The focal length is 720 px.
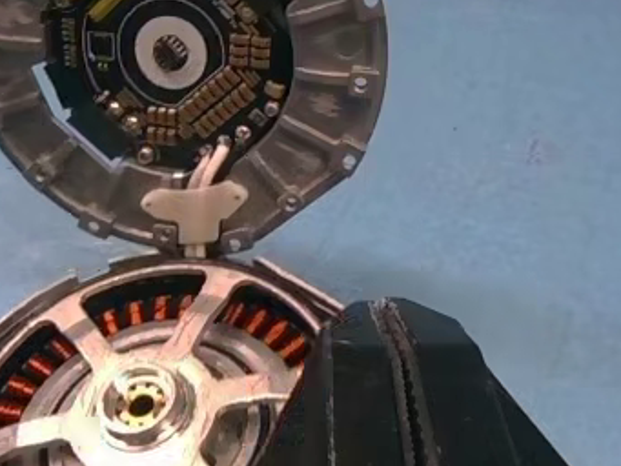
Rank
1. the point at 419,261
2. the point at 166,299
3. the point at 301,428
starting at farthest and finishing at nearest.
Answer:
the point at 419,261 > the point at 166,299 > the point at 301,428

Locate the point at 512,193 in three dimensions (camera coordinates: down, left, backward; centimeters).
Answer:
(-1.3, -6.7, -23.9)

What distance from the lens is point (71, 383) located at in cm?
15.7

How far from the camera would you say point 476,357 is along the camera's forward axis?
0.267ft

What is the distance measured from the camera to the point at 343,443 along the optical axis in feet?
0.222

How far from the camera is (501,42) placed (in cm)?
30.9

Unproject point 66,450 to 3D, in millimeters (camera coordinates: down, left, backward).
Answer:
(45, 50, -144)

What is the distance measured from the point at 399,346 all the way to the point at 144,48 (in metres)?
0.106

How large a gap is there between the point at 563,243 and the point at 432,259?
4.1 cm

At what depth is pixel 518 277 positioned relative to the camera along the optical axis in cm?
21.2

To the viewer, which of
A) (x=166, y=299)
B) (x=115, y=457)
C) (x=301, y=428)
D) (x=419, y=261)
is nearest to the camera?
(x=301, y=428)

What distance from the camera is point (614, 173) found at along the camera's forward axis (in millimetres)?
246

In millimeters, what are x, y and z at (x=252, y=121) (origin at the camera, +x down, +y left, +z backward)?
(-26, 13, -167)

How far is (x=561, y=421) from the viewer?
179 mm

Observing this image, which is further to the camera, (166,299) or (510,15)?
(510,15)

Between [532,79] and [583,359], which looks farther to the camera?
[532,79]

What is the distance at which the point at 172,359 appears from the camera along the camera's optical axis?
15.4 centimetres

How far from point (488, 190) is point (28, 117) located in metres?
0.147

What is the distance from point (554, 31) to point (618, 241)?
0.128m

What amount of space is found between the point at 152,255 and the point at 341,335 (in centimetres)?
10.4

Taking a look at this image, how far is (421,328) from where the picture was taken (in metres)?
0.087

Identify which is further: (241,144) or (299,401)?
(241,144)

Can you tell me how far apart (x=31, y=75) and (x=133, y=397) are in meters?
0.076
